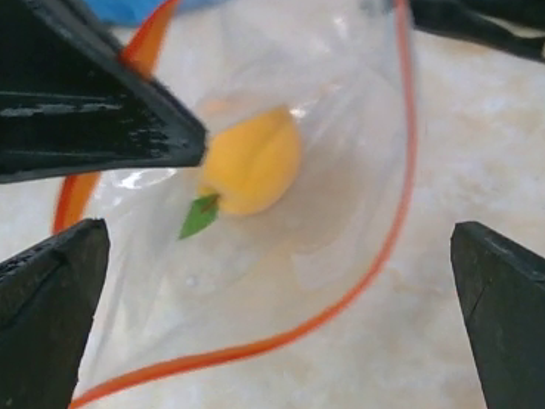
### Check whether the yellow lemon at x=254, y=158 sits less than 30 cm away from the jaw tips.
yes

